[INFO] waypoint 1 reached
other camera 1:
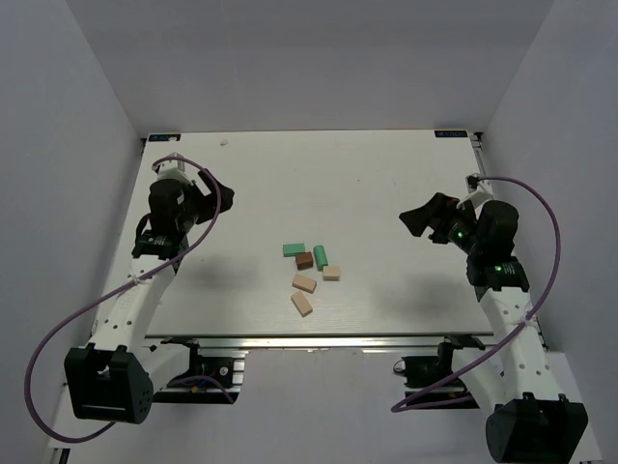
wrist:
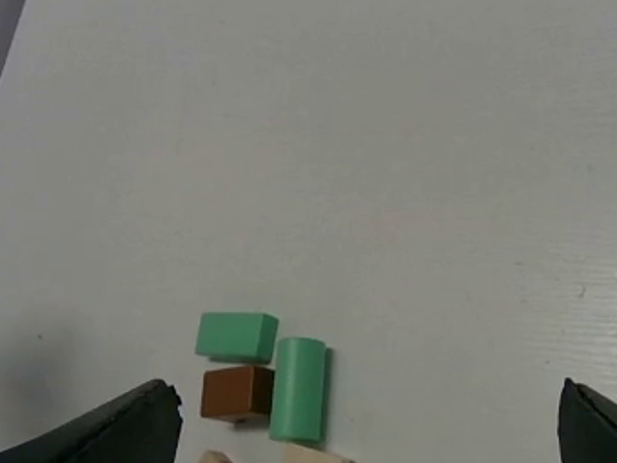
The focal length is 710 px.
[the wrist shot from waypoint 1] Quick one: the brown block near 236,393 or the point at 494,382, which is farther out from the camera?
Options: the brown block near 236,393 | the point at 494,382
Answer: the brown block near 236,393
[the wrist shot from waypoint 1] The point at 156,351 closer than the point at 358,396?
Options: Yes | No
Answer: No
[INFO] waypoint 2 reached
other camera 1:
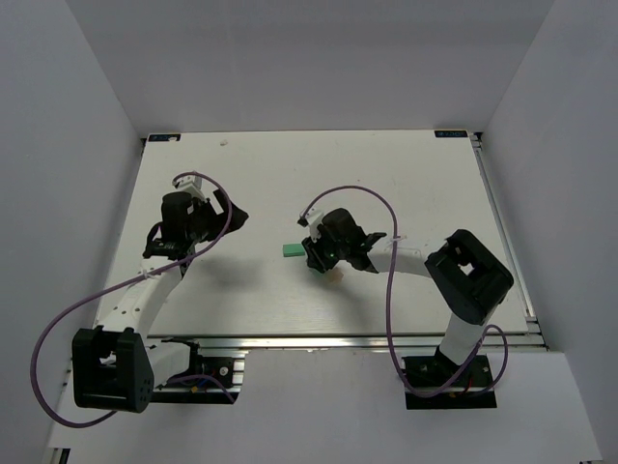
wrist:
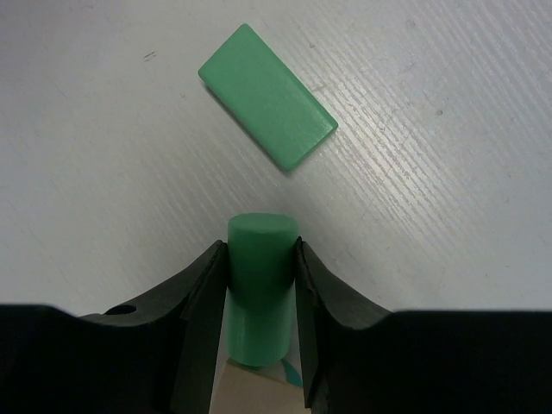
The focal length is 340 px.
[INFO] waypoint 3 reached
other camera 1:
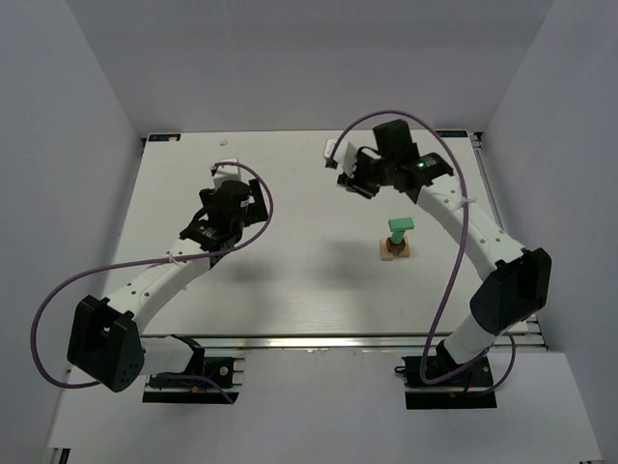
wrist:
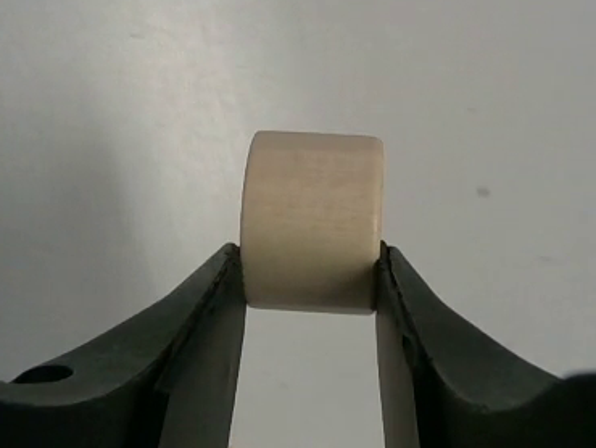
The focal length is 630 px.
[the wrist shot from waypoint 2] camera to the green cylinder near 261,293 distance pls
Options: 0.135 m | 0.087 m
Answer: 0.135 m
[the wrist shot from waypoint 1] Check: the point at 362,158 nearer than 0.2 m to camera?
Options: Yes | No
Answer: No
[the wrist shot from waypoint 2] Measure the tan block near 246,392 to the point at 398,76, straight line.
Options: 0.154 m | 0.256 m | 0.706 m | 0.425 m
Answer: 0.154 m
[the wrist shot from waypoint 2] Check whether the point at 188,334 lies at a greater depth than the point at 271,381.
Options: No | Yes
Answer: No
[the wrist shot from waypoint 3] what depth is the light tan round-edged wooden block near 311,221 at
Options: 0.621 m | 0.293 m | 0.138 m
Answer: 0.138 m
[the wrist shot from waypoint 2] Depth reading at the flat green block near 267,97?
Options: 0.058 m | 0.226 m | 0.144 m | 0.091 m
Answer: 0.144 m
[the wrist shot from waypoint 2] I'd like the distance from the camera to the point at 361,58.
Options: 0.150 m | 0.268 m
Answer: 0.150 m
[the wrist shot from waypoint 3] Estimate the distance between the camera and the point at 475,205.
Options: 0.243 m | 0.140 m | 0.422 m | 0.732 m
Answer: 0.422 m
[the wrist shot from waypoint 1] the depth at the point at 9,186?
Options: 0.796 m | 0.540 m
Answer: 0.796 m
